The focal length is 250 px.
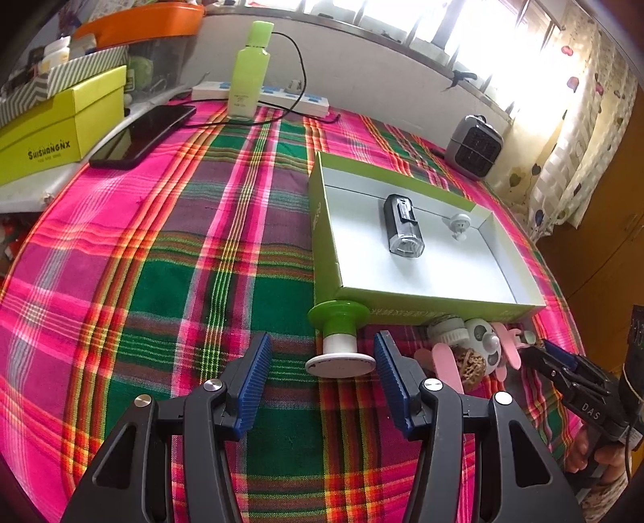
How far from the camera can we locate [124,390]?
0.280 ft

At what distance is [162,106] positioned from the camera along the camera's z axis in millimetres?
247

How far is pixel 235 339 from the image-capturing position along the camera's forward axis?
0.404 ft

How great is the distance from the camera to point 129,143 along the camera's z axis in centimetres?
18.5

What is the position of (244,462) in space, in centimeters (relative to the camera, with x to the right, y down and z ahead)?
(-3.6, 8.7, 8.6)

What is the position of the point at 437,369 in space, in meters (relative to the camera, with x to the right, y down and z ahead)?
(0.064, 0.053, 0.119)

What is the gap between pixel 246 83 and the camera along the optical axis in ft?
0.82

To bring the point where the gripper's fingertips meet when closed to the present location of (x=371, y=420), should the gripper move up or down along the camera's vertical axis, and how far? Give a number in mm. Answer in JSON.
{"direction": "down", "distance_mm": 44}

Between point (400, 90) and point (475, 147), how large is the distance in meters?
0.26

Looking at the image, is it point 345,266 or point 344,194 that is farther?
point 344,194

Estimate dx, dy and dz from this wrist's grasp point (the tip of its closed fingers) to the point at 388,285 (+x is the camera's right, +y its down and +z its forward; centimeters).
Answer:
(4.9, -2.7, 4.5)

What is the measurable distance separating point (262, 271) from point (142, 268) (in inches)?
3.18

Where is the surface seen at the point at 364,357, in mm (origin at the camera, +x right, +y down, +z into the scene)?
(18, 37, 103)

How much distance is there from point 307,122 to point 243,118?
0.10 meters

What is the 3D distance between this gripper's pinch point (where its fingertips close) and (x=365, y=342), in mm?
31

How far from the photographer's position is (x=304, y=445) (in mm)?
99

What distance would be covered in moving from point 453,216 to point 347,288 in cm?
20.7

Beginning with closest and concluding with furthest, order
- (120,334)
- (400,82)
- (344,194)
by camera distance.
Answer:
(120,334) → (344,194) → (400,82)

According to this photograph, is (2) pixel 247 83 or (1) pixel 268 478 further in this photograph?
(2) pixel 247 83

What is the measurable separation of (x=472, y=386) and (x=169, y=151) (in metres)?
0.33

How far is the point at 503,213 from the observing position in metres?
0.41

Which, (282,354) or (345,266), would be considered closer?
(282,354)

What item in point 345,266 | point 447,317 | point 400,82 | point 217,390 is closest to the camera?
point 217,390

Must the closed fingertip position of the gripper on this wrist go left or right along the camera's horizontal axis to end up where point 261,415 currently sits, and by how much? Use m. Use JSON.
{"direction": "left", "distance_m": 0.029}

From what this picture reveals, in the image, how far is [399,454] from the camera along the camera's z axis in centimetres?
10.5

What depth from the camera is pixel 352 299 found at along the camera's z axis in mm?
123

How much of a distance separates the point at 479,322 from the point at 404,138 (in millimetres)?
464
